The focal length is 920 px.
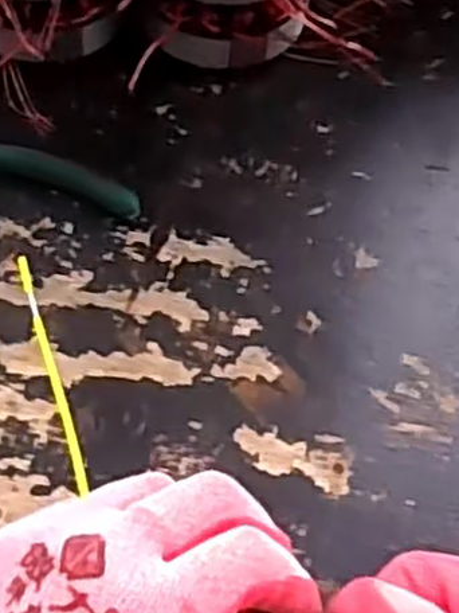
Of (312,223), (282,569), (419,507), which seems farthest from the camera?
(312,223)

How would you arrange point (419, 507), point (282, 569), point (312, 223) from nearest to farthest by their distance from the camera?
point (282, 569)
point (419, 507)
point (312, 223)

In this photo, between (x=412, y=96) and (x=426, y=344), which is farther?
(x=412, y=96)

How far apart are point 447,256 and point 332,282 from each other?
0.181ft

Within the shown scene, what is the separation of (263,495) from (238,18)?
0.713 feet

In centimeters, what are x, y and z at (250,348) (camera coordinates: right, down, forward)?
(0.8, 1.6, 39.0)

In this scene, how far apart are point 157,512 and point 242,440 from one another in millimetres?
102

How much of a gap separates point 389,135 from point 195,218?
0.107 meters

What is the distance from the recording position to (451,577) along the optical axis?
11.41 inches

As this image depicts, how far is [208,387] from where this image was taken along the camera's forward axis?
381 millimetres

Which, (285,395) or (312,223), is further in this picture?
(312,223)

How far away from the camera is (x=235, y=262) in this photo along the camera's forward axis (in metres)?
0.408

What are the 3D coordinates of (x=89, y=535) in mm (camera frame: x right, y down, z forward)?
(-39, 62, 267)

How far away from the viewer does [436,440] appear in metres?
0.379

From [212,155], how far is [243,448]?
5.57 inches

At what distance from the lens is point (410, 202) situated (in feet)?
1.404

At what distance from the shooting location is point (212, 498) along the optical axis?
0.923 feet

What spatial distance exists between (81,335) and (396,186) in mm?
163

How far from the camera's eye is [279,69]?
453 millimetres

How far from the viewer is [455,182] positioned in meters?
0.435

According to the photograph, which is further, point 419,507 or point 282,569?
point 419,507

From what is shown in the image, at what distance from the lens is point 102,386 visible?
0.378 meters

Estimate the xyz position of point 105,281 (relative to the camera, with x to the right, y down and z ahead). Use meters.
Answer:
(-0.054, -0.011, 0.400)
